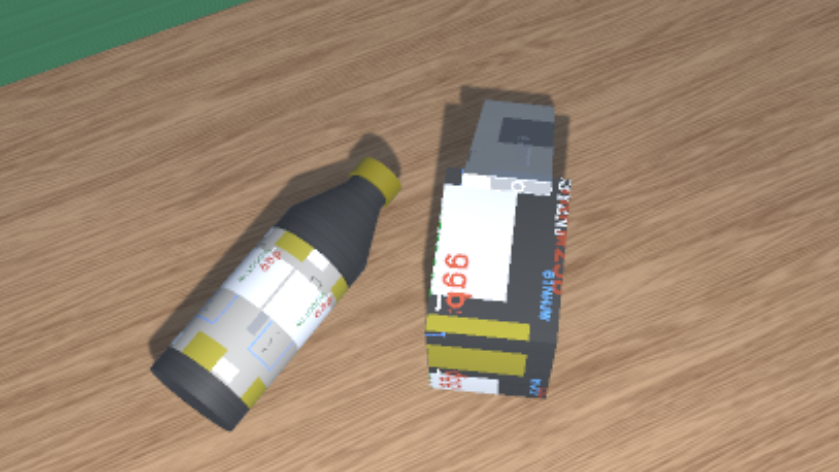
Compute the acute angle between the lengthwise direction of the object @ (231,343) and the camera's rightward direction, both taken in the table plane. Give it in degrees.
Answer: 54°
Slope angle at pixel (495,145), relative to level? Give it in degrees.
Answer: 45°
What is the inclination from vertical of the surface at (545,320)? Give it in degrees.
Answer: 90°
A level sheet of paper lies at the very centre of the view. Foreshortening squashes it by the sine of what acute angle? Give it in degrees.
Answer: 65°
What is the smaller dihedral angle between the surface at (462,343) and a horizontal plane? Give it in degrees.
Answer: 89°
